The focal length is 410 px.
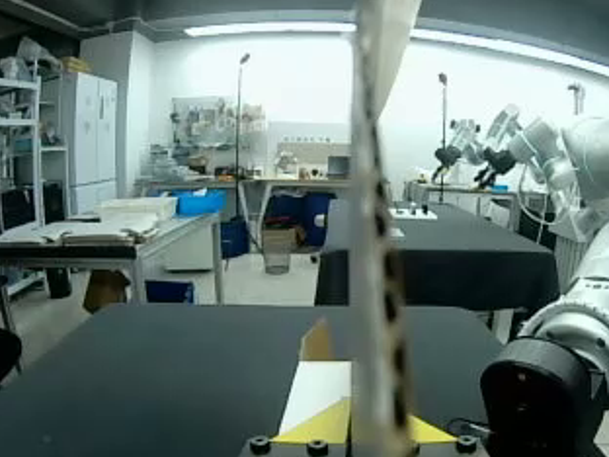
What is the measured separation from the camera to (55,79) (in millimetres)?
3105

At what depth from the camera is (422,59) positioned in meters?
4.44

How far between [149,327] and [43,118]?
11.657 feet

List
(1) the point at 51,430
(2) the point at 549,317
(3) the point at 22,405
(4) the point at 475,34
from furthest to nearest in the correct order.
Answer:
(4) the point at 475,34, (3) the point at 22,405, (1) the point at 51,430, (2) the point at 549,317

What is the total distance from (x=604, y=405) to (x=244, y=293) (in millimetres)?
2942

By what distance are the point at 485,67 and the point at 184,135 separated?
3.71 metres

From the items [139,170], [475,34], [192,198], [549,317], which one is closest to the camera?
[549,317]

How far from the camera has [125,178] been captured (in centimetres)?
421.8

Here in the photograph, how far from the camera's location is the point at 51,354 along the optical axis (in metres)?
0.52

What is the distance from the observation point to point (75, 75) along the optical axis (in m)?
3.14

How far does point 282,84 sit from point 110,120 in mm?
2004

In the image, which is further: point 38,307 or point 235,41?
point 235,41

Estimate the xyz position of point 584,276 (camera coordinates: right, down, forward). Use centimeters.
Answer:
(25.4, 4.1, 31.1)

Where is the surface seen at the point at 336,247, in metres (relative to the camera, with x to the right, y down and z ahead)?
(0.094, 0.054, 1.197)

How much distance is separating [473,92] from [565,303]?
15.862 feet

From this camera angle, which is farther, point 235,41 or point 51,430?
point 235,41

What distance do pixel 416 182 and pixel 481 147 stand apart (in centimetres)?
202.6

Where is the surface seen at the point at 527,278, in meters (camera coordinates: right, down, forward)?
(0.688, 0.149, 1.132)

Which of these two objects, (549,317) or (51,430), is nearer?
(549,317)

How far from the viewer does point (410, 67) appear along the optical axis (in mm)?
4472

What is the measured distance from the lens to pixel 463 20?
12.910ft

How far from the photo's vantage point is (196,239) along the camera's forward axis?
3859mm

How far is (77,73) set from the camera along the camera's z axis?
3149 millimetres
